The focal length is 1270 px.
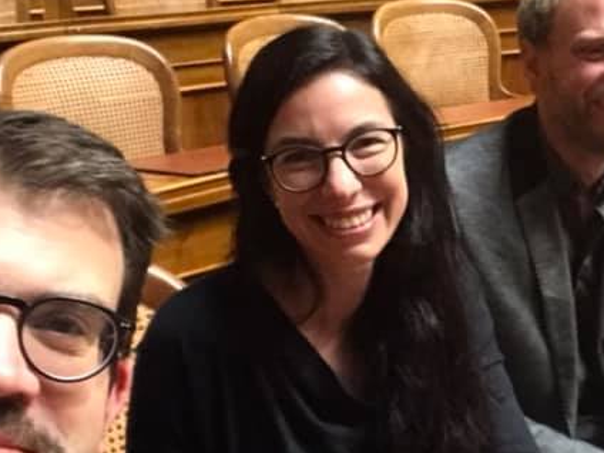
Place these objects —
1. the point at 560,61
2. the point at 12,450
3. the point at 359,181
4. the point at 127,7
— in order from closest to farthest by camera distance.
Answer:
the point at 12,450 < the point at 359,181 < the point at 560,61 < the point at 127,7

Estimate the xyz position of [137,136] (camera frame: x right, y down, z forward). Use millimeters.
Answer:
(-377, -209, 2948)

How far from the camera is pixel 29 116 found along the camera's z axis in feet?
3.34

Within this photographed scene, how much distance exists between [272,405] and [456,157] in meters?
0.64

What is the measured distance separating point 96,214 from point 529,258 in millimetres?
1059

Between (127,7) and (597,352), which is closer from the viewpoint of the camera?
(597,352)

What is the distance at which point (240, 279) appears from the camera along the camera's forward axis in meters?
1.52

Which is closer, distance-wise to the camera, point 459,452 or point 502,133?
point 459,452

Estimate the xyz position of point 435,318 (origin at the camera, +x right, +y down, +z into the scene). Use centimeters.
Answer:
(16, 11, 154)

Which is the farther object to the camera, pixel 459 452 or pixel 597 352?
pixel 597 352

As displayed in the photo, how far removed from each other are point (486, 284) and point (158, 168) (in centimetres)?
99

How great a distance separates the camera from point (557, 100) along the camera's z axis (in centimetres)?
194

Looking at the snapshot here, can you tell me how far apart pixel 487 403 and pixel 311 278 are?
28 centimetres

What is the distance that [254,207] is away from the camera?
152cm

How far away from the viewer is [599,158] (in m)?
1.95

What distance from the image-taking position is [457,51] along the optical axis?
3.59 metres

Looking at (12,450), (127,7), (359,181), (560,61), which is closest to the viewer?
(12,450)

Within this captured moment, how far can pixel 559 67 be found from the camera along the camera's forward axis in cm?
194

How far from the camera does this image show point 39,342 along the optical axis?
3.00 ft

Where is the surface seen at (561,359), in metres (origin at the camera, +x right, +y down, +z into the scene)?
(0.40, 0.20, 1.93)

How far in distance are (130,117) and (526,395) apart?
1317 millimetres

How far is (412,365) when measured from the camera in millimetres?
1510

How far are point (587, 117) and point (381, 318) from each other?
1.86ft
